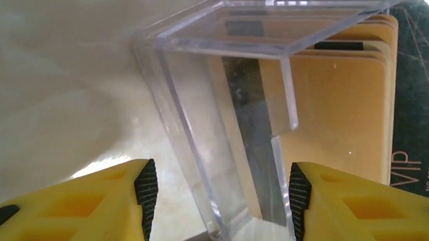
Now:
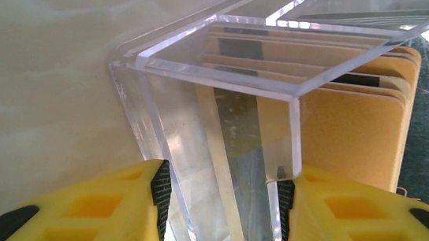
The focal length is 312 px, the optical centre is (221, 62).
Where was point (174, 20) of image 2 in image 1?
[195, 7]
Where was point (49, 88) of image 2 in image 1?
[94, 57]
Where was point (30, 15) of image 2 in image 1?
out of view
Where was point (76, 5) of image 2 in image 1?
out of view
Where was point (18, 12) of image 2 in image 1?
out of view
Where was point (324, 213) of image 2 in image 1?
on the gripper
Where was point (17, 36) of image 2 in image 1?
[73, 12]
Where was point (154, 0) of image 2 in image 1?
out of view
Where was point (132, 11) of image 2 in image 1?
out of view
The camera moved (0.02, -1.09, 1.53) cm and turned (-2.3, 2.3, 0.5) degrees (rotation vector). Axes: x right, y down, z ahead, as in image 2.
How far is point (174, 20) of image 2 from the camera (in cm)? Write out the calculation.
In image 1: (195, 7)
Lens distortion: small
Corrected for the turn = (195, 7) rotated by (2.3, -2.3, -0.5) degrees = (182, -6)
Disparity in y = -6 - 20 = -26 px
Pixels from centre = -6 - 62 = -68 px
Depth = (focal length · move down - pixels from centre · move ahead) / disparity = (312 · (-1.09) - (-68) · 1.53) / (-26) = (-340.08 - (-104.04)) / (-26) = -236.04 / (-26) = 9.1 cm
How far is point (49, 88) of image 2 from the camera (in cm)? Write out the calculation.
In image 1: (94, 57)
Lens distortion: small
Corrected for the turn = (94, 57) rotated by (2.3, -2.3, -0.5) degrees = (79, 45)
Disparity in y = 45 - 88 = -43 px
Pixels from centre = 45 - 62 = -17 px
Depth = (focal length · move down - pixels from centre · move ahead) / disparity = (312 · (-1.09) - (-17) · 1.53) / (-43) = (-340.08 - (-26.01)) / (-43) = -314.07 / (-43) = 7.3 cm
